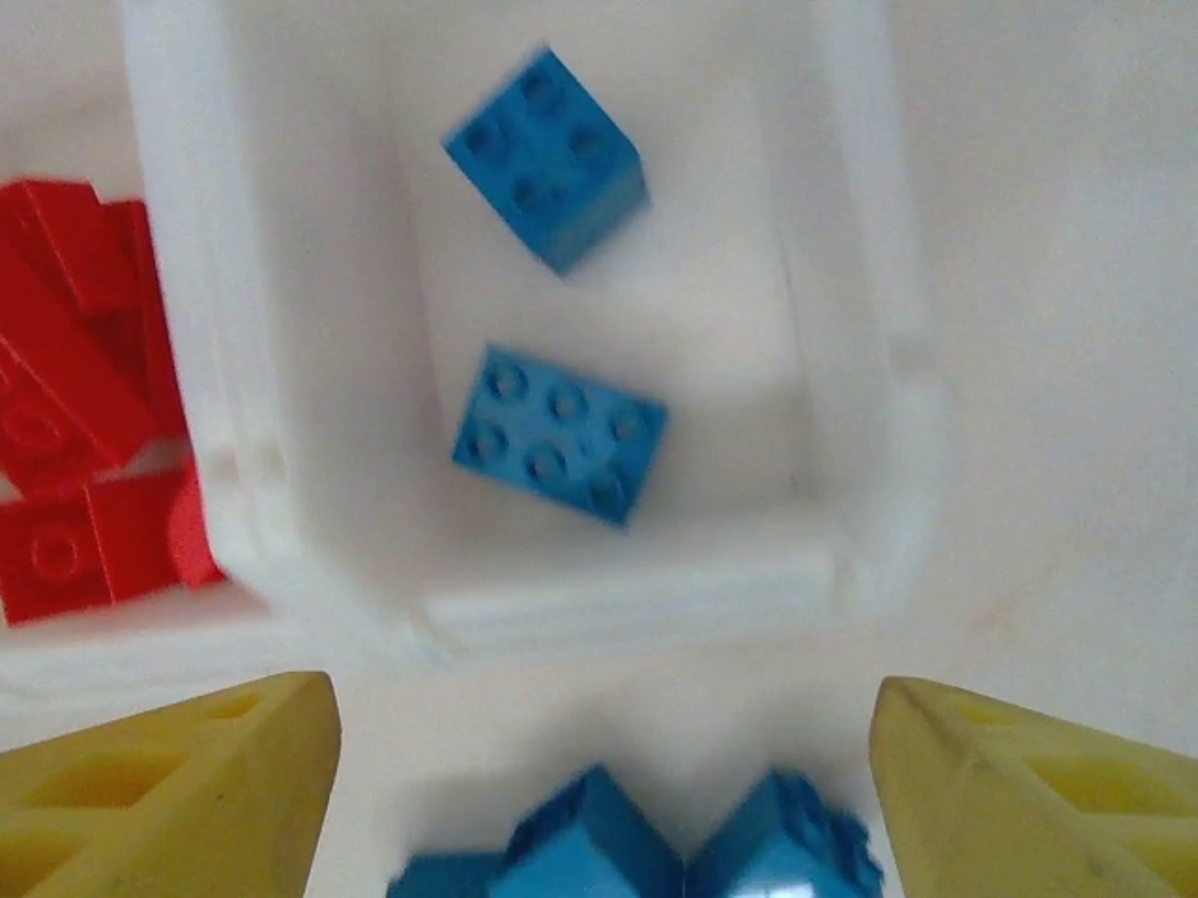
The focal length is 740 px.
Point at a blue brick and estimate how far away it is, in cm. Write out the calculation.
Location: (547, 158)
Edges: (497, 211), (607, 115)
Span in the image = √((607 − 497)² + (211 − 115)²) = 146 px
Actual span ≈ 3.1 cm
Depth = focal length × actual span / span in the image = 740 × 3.1 / 146 = 15.7 cm
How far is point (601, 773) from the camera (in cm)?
20.3
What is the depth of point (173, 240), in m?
0.133
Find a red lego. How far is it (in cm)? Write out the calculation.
Location: (85, 547)
Edges: (80, 488), (105, 605)
Span in the image = √((105 − 80)² + (605 − 488)²) = 120 px
Actual span ≈ 3.0 cm
Depth = focal length × actual span / span in the image = 740 × 3.0 / 120 = 18.5 cm
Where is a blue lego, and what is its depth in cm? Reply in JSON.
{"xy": [783, 842], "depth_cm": 16.9}
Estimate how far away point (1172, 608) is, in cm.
18.2
